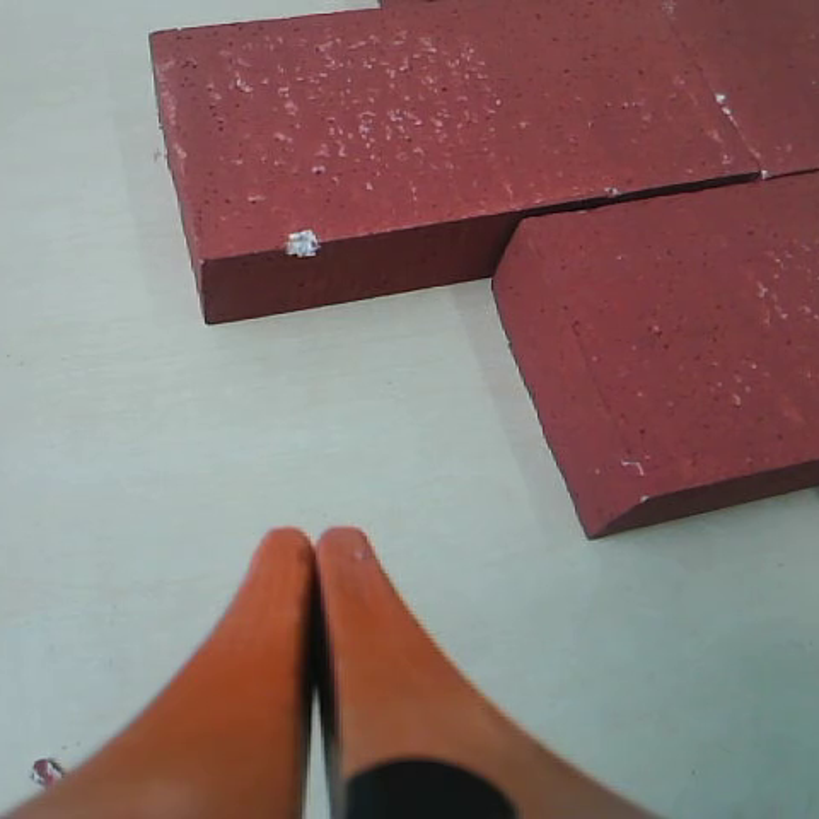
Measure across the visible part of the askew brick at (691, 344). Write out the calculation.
Physical size ≈ 12.5 cm
Opposite edges: (667, 196), (718, 506)
Size in the image = √((718 − 667)² + (506 − 196)²) = 314 px
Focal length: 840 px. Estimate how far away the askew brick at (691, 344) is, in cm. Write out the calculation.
Depth = focal length × physical size / size in the image = 840 × 12.5 / 314 = 33.4 cm
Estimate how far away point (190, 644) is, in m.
0.296
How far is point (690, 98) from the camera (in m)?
0.369
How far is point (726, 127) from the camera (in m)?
0.364
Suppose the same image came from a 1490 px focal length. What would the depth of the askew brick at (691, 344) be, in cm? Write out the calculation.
Depth = focal length × physical size / size in the image = 1490 × 12.5 / 314 = 59.3 cm
